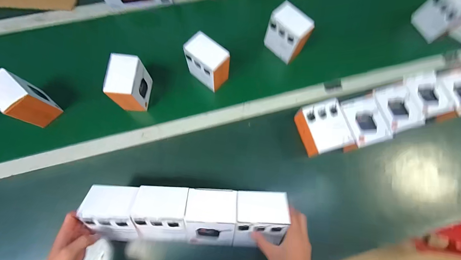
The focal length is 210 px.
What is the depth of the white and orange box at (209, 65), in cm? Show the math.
Edges: (184, 43), (228, 78)
Actual size ≈ 14.9 cm
Size in pixels = sqrt((228 - 184)^2 + (78 - 43)^2) = 56 px
Distance = focal length * actual size / size in pixels = 210 * 14.9 / 56 = 55.9 cm
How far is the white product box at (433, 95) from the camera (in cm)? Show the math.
Edges: (416, 73), (445, 119)
Actual size ≈ 14.3 cm
Size in pixels = sqrt((445 - 416)^2 + (119 - 73)^2) = 54 px
Distance = focal length * actual size / size in pixels = 210 * 14.3 / 54 = 55.6 cm
